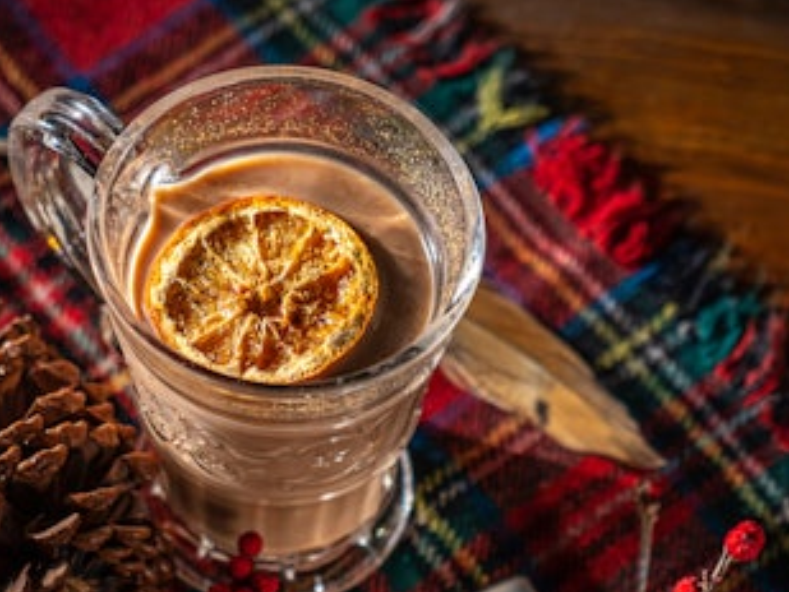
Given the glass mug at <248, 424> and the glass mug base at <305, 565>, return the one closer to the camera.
The glass mug
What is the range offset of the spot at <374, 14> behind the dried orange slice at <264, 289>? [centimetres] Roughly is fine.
Around 13 cm
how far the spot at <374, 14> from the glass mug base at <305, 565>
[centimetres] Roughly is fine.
Around 18 cm
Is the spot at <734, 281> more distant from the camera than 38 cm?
Yes
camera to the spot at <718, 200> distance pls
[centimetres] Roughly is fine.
Around 69 cm
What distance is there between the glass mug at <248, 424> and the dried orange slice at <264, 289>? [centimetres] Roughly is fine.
Around 4 cm
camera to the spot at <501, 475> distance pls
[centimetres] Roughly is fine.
Around 66 cm
